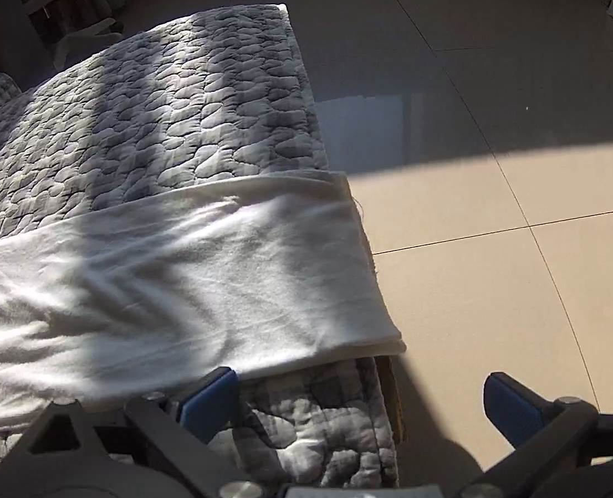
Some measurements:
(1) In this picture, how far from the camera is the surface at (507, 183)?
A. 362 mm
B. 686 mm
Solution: B
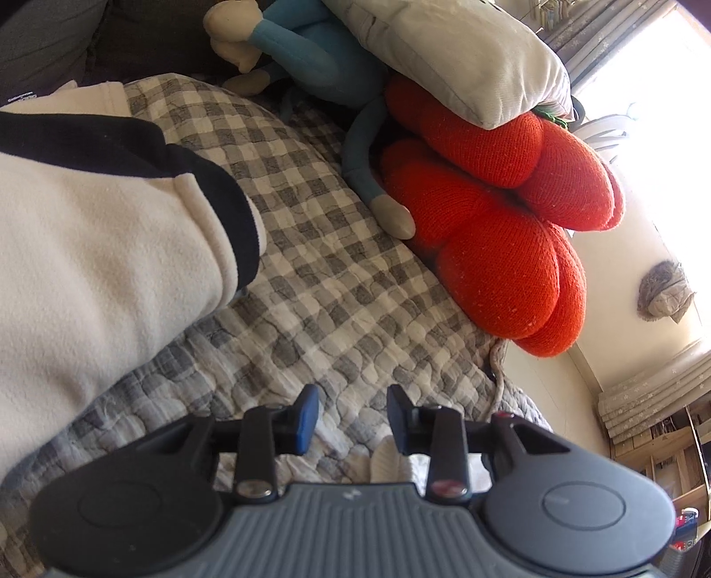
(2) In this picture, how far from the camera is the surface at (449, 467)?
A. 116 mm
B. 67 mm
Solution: B
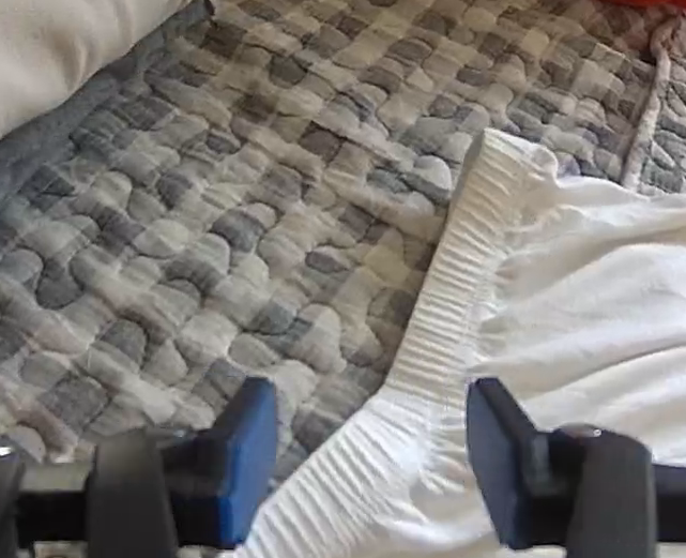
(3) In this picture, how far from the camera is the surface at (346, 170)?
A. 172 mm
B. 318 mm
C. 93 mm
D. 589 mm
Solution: B
